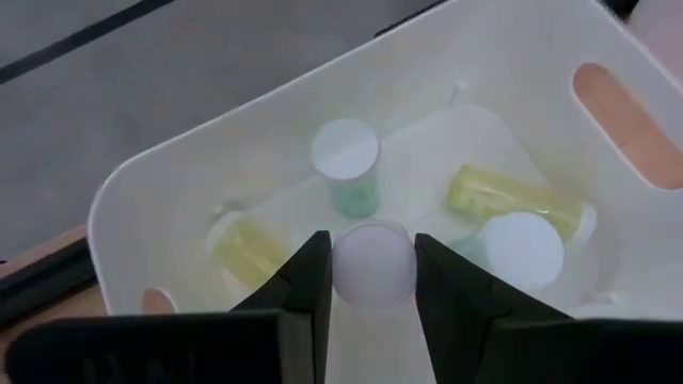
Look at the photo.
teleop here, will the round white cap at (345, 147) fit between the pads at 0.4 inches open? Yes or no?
no
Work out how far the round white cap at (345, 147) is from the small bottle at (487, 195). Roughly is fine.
about 4 inches
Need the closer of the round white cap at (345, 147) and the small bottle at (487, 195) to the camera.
the round white cap
